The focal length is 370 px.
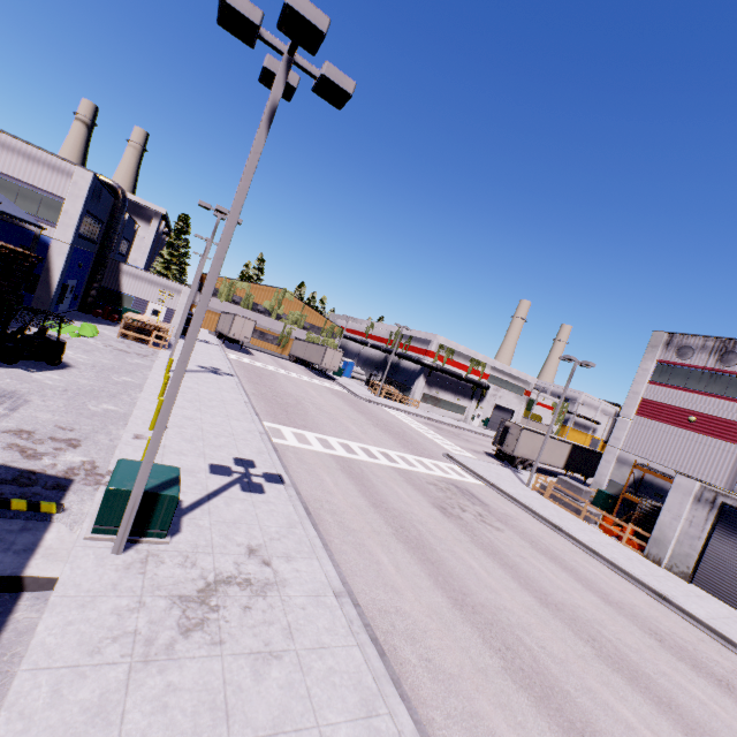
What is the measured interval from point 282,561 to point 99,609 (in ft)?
11.9

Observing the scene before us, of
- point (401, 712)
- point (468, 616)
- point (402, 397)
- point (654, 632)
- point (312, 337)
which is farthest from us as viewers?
point (312, 337)

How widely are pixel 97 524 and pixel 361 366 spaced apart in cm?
6352

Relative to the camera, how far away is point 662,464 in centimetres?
2714

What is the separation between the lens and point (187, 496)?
31.9 feet

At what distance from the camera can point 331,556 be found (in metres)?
9.77

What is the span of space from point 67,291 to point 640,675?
3834 cm

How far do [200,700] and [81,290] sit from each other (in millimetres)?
36579

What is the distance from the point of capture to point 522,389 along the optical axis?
207 feet

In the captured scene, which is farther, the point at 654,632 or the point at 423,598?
the point at 654,632

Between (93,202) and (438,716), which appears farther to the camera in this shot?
(93,202)

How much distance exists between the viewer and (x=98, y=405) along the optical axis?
45.0 ft

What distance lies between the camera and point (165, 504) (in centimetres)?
759

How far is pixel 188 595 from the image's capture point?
6.64 meters

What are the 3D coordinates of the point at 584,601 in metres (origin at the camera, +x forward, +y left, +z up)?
(12.77, -7.48, -8.08)

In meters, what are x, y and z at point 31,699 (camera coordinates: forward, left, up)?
(4.37, 3.99, -3.92)

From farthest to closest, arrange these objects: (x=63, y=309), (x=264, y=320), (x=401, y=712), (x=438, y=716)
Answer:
(x=264, y=320)
(x=63, y=309)
(x=438, y=716)
(x=401, y=712)

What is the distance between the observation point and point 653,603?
14.8 meters

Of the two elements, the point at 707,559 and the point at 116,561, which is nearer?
the point at 116,561

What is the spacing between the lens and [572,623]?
11.1 m

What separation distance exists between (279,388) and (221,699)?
1038 inches

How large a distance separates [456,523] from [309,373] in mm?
35642

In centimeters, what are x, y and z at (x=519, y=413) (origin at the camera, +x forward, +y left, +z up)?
(6347, -2608, -783)
